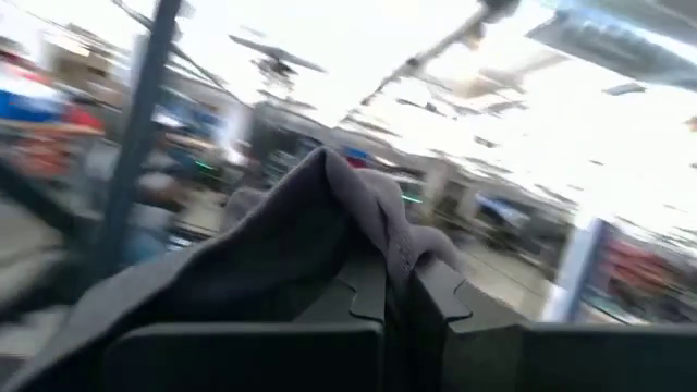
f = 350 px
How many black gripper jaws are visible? Two
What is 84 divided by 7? 84 divided by 7 is 12.
what is distance between the point at (582, 50) and the dark grey cloth near (376, 233)
(in mm) No need to be exact. About 3472 mm, straight-line.
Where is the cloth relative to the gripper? The cloth is held between the jaws of the gripper.
How far away does the dark grey cloth near (376, 233) sit from the point where this was shot? (in mm) No need to be exact. Depth: 93 mm.
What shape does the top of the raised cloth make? A rounded peak
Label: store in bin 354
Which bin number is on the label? The label says bin 354.
